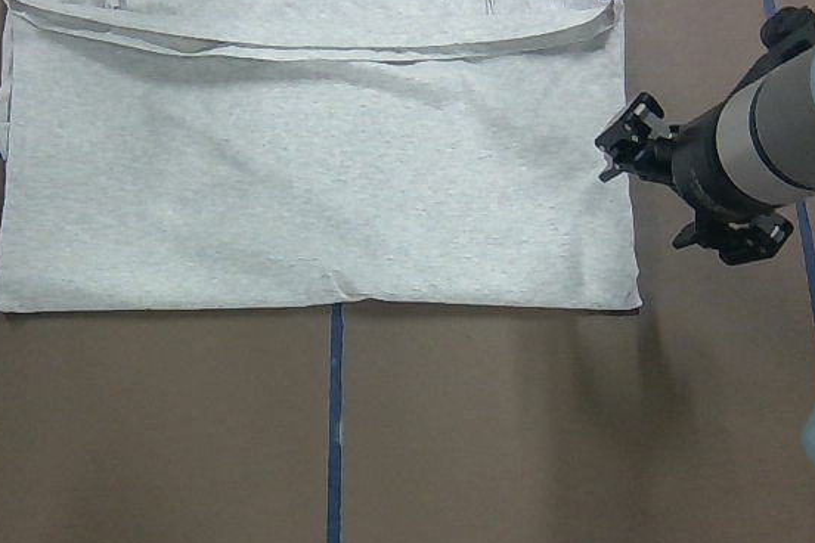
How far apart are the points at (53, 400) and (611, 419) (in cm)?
44.3
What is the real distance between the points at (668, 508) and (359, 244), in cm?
32.0
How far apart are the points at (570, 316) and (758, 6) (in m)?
0.362
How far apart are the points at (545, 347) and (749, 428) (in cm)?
17.1
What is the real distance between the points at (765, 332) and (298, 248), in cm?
38.9
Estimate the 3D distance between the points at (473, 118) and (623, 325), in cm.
22.1
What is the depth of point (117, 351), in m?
0.833
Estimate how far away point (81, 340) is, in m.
0.837
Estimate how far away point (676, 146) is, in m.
0.680
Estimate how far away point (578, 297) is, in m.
0.848
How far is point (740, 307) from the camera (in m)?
0.855
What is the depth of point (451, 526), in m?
0.790
